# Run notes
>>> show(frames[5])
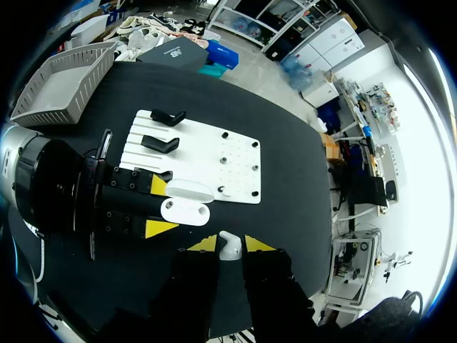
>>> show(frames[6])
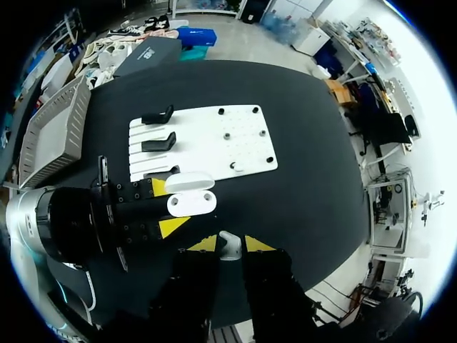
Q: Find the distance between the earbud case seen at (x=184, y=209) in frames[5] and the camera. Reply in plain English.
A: Looking through the camera, the earbud case seen at (x=184, y=209) in frames[5] is about 6 inches away.
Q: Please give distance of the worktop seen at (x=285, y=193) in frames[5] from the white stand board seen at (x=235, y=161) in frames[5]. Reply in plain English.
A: Between the worktop seen at (x=285, y=193) in frames[5] and the white stand board seen at (x=235, y=161) in frames[5], the distance is 7 inches.
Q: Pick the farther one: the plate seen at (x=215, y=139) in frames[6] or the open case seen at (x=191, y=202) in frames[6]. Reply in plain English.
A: For the plate seen at (x=215, y=139) in frames[6] versus the open case seen at (x=191, y=202) in frames[6], the deeper object is the plate.
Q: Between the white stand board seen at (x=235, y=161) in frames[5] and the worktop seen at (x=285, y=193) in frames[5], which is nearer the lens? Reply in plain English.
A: When the worktop seen at (x=285, y=193) in frames[5] and the white stand board seen at (x=235, y=161) in frames[5] are compared by distance to the camera, the closer is the white stand board.
